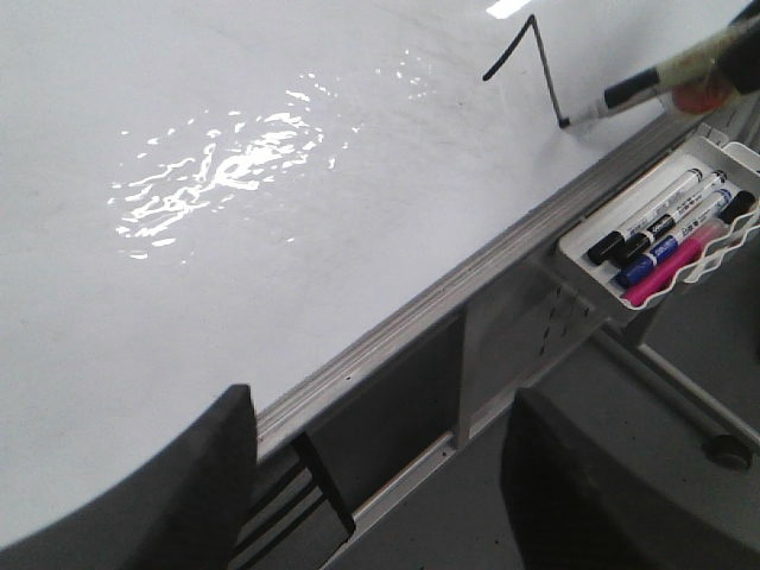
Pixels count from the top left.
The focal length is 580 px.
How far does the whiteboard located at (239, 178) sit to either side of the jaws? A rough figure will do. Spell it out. Left sixty millimetres.
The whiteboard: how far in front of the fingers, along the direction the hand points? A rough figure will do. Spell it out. One hundred fifty-seven millimetres.
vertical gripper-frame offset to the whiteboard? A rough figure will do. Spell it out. Up fifteen millimetres.
